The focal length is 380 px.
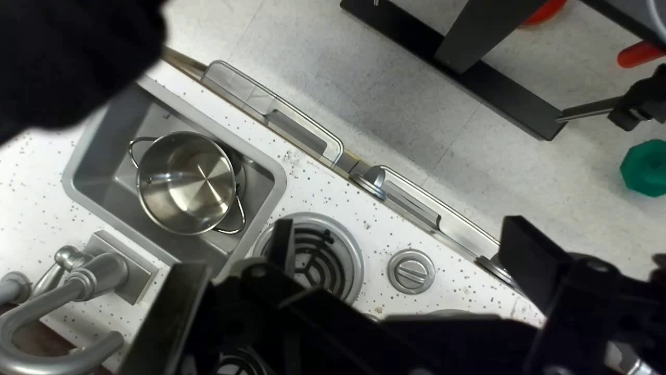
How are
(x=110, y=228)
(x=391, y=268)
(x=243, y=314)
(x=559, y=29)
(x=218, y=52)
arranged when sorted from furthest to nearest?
(x=218, y=52), (x=559, y=29), (x=110, y=228), (x=391, y=268), (x=243, y=314)

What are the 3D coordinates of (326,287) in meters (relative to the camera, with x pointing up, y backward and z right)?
(-0.115, -0.441, -0.007)

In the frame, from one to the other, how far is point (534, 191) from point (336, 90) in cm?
56.9

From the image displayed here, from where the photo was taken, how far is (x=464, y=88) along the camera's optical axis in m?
0.935

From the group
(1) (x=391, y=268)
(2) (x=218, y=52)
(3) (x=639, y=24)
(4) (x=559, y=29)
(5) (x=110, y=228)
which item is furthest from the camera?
(2) (x=218, y=52)

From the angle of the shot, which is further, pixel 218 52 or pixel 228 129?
pixel 218 52

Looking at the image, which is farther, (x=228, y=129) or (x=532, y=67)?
(x=532, y=67)

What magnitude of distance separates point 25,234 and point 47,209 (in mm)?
49

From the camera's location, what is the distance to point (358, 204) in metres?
0.440

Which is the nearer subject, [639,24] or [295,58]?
[639,24]

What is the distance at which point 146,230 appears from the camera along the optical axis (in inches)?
19.66

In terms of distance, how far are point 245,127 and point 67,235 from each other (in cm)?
28.3

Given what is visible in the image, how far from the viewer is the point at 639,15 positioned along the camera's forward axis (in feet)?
0.849

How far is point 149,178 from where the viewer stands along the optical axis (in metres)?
0.497

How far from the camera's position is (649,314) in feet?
0.325

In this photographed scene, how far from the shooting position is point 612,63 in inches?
35.17

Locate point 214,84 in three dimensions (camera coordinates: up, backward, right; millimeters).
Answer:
(151, -559, -172)

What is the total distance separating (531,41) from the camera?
35.87 inches

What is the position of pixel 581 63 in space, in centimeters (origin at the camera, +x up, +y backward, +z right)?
(29.3, -90.2, 58.9)

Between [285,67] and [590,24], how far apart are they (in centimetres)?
74.3

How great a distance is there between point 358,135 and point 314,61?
9.12 inches

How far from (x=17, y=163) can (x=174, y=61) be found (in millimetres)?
243

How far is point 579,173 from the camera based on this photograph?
0.949 meters
